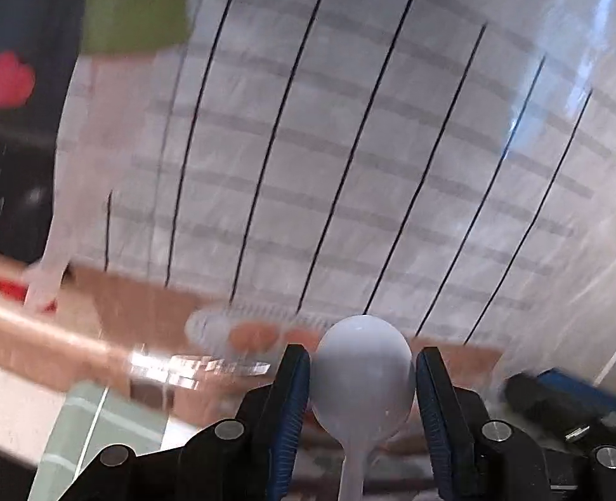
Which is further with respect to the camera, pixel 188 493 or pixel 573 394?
pixel 573 394

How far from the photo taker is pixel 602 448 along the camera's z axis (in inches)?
2.29

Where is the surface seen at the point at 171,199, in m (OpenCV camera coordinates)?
(-0.074, -0.027, 0.199)

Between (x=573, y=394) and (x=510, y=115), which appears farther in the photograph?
(x=510, y=115)

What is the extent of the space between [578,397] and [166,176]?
21.4 cm

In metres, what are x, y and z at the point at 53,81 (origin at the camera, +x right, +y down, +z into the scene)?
(-0.142, -0.090, 0.165)

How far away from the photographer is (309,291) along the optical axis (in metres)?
0.229

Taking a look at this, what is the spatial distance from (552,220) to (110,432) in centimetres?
32.4

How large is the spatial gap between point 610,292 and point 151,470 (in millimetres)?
328

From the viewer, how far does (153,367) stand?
243 millimetres

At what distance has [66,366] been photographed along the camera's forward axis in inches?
9.29

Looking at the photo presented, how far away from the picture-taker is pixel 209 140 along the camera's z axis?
186 mm

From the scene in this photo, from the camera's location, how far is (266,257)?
21.7cm

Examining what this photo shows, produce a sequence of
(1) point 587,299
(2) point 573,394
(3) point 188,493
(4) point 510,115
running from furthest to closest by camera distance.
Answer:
(1) point 587,299
(4) point 510,115
(2) point 573,394
(3) point 188,493

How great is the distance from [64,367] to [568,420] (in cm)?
30.1

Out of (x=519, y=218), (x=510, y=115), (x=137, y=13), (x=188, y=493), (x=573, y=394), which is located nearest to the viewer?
(x=188, y=493)

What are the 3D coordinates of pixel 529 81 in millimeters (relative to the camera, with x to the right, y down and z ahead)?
(118, -94, 173)

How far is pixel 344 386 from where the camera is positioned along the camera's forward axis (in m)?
0.115

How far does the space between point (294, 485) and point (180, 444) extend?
13.4 centimetres

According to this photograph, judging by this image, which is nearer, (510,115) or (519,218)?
(510,115)

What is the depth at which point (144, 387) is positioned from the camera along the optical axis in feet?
0.801

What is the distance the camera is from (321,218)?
0.208m
